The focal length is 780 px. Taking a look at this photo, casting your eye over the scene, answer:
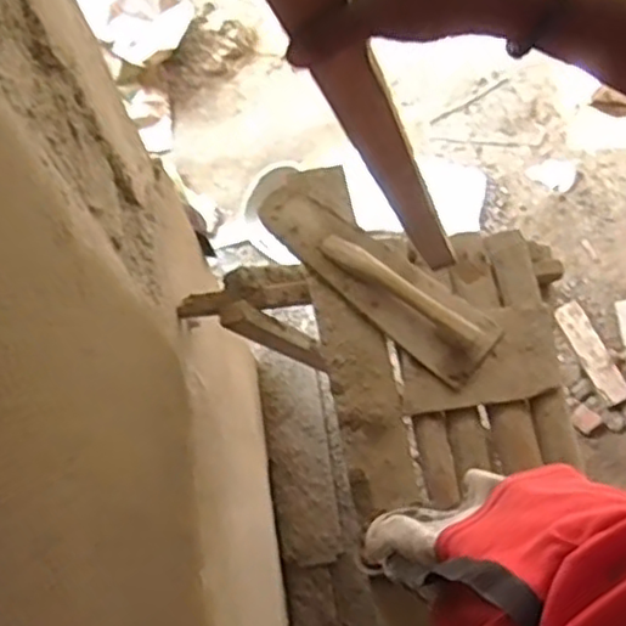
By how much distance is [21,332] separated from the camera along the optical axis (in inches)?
25.63

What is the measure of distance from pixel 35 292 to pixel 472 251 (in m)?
0.951

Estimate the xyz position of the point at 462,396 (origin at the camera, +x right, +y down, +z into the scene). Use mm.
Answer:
(266, 149, 1376)

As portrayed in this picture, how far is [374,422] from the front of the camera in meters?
1.376

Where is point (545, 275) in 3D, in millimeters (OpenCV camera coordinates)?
(454, -74, 1514)

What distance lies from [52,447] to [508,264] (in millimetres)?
988

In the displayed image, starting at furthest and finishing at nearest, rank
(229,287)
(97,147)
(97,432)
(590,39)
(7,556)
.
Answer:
(229,287), (97,147), (97,432), (7,556), (590,39)

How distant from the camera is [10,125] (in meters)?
0.708

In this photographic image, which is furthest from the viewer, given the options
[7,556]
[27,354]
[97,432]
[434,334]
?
[434,334]

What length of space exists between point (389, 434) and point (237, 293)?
394 mm

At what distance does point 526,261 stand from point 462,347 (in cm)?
22.4

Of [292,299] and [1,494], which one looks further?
[292,299]

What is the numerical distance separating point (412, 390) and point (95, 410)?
0.709 meters

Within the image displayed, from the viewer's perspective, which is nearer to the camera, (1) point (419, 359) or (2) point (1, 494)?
(2) point (1, 494)

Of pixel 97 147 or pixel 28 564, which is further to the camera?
pixel 97 147

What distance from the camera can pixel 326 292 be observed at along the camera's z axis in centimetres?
143.8

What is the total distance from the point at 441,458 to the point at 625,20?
1085 mm

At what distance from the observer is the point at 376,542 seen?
2.522ft

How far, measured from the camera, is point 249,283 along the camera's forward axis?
58.95 inches

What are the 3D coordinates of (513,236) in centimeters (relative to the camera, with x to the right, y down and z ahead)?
(37.4, -14.3, 144.2)

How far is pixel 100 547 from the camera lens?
2.531 feet

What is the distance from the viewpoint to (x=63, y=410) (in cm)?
72.5

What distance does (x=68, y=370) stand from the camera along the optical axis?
0.765 meters
